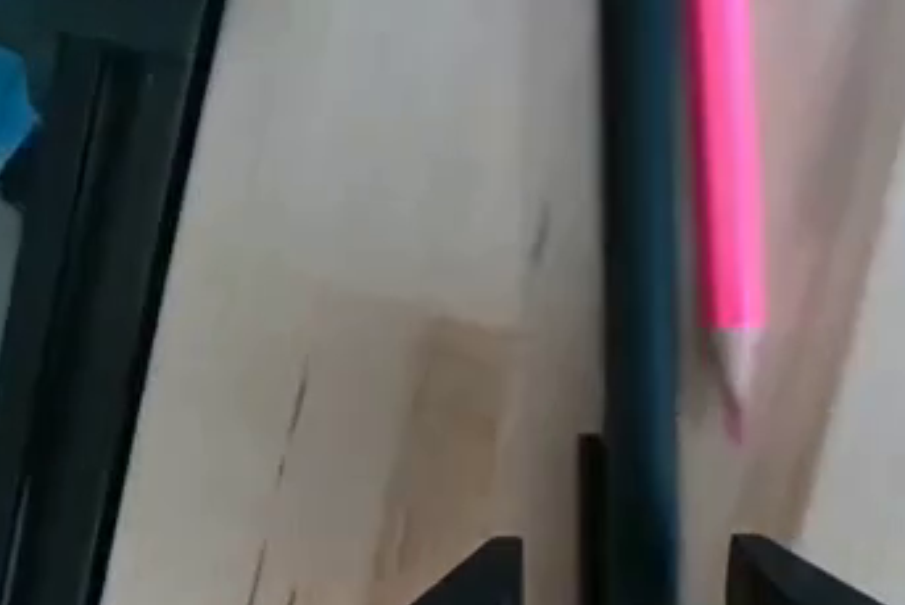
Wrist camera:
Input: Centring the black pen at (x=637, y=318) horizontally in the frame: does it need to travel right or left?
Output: left
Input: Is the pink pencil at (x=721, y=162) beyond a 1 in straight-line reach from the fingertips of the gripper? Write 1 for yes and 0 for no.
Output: 1
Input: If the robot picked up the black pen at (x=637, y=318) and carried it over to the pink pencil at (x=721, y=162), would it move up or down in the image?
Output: up
